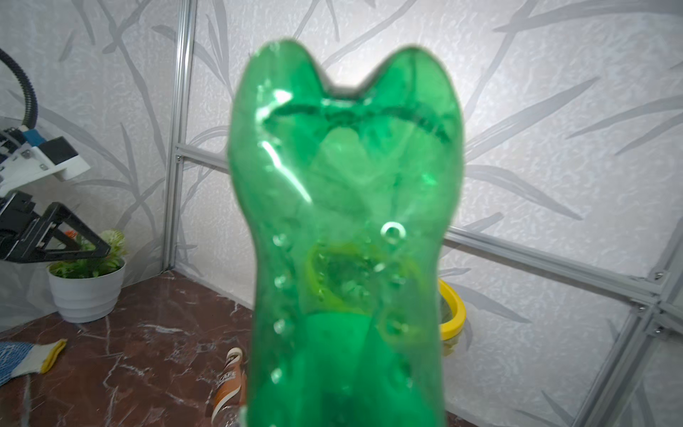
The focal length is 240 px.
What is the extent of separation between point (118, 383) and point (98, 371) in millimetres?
54

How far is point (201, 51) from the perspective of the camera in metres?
0.737

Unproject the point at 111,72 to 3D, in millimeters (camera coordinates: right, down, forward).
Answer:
(-558, -339, 608)

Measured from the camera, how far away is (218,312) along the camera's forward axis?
68.7 centimetres

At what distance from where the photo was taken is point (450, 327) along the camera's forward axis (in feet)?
1.048

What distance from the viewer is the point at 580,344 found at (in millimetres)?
499

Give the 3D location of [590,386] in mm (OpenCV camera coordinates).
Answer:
(538, 333, 499)

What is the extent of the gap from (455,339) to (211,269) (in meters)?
0.770

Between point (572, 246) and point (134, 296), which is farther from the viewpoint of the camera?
point (134, 296)

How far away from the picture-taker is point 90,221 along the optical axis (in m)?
0.644

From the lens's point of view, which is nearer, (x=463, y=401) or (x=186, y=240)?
(x=463, y=401)

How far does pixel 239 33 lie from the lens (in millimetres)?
687

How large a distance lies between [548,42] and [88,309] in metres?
1.095

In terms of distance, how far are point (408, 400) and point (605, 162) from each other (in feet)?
2.115

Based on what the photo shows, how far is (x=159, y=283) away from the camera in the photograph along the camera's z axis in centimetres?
74.6

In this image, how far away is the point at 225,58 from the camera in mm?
712

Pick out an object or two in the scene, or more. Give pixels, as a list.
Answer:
- green bottle (343, 240)

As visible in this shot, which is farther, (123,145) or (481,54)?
(123,145)
